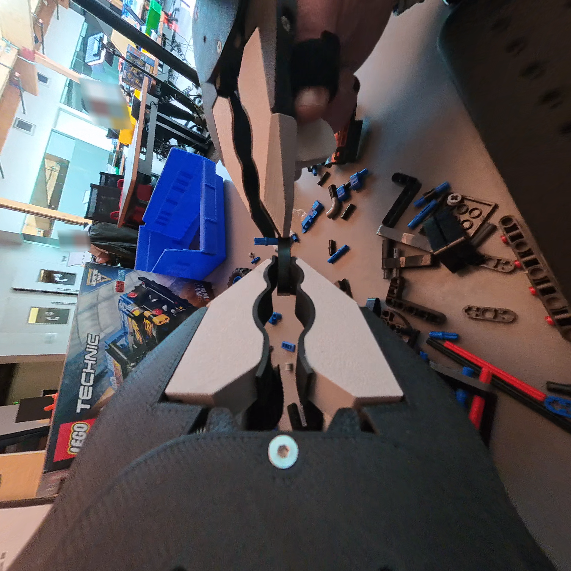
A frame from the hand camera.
- Which is the closer of the two, point x=442, y=115 or point x=239, y=91?
- Point x=239, y=91
- How far are point x=188, y=69 and point x=9, y=56 from each other?
- ~6645 mm
- Can you tell how far point x=301, y=416 is from the camera?
- ~241 mm
- Point x=9, y=56 is how far from the camera?
- ~4451 mm
- Which one is less deep in the scene, point x=188, y=69 or point x=190, y=157?
- Point x=190, y=157
- From this vantage point, how far off is point x=388, y=5?
- ~151 mm
